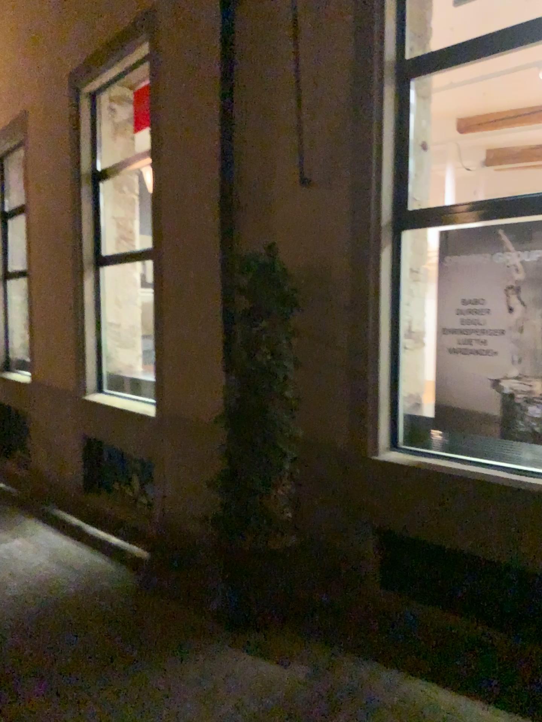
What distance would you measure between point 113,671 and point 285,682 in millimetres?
870

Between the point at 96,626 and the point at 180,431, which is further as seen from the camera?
the point at 180,431

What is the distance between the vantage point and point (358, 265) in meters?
3.49

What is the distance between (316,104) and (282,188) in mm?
538

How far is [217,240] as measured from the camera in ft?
13.9

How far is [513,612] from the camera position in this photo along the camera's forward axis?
3148mm

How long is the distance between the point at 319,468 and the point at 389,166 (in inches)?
71.9

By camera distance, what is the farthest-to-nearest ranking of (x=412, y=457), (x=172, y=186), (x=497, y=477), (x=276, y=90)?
1. (x=172, y=186)
2. (x=276, y=90)
3. (x=412, y=457)
4. (x=497, y=477)

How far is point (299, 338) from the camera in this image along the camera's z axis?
144 inches

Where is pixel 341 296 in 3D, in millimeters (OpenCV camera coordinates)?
(426, -338, 3600)

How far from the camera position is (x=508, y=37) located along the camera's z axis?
120 inches

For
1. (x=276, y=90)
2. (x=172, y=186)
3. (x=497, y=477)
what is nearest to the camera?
(x=497, y=477)

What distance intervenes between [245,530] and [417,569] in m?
1.00

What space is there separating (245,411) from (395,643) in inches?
56.5

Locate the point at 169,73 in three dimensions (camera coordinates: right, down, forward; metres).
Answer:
(-0.76, -2.13, 4.61)

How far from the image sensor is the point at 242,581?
3.42 meters

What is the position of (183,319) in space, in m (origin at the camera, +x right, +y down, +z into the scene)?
(-0.65, -0.26, 4.59)

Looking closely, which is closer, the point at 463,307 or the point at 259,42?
the point at 463,307

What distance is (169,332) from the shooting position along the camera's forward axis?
473 cm

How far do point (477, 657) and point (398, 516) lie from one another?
78cm

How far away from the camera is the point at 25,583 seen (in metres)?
4.09

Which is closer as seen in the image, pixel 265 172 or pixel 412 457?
pixel 412 457

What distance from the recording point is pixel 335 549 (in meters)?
3.60
